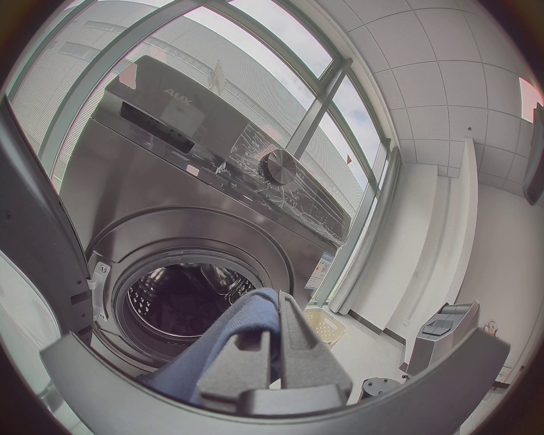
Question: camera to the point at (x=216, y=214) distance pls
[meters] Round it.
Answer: 0.21m.

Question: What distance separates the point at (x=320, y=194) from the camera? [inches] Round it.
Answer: 12in.

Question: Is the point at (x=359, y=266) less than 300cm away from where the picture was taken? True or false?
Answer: True.

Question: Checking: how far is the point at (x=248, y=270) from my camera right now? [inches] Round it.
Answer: 10in.

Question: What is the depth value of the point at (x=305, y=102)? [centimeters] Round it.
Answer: 113cm.

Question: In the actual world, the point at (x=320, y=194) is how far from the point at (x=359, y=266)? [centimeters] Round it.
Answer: 206cm.

